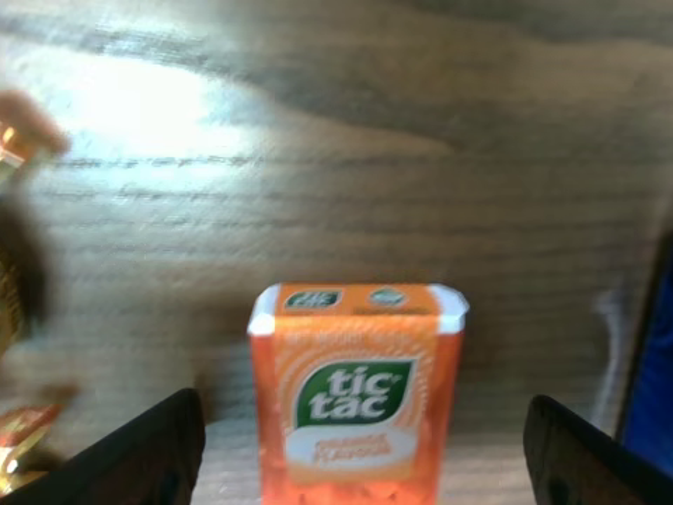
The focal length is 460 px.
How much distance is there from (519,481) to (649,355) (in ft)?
0.151

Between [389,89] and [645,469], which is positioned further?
[389,89]

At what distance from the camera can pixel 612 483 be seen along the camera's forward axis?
2.42 inches

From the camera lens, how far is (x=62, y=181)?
8.6cm

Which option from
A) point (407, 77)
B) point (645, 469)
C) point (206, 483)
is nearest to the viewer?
point (645, 469)

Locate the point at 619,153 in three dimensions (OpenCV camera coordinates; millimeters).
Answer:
(58, -20, 90)

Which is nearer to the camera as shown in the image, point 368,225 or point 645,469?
point 645,469

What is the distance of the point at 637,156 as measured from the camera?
9.1cm

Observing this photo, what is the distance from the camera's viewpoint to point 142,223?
8.9 centimetres

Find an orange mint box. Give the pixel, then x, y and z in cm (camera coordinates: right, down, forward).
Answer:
[358, 393], at (0.4, 2.6, 8.4)

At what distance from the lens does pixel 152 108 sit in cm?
8.3

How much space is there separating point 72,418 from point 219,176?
0.210 ft

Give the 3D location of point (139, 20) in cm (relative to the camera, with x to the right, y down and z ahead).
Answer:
(-3.4, -4.0, 7.9)

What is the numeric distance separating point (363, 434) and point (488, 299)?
0.129ft

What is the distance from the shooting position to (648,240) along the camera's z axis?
9.7cm

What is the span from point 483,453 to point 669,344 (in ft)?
0.163

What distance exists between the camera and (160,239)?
9.1cm

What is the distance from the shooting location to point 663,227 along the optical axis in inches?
3.78
